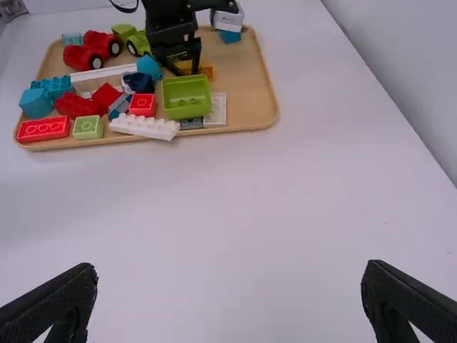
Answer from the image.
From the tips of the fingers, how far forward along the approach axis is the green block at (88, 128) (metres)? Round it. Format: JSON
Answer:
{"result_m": 0.30}
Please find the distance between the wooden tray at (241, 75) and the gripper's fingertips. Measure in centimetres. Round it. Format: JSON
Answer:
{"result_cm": 43}
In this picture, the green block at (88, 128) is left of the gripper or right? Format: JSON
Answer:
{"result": "left"}
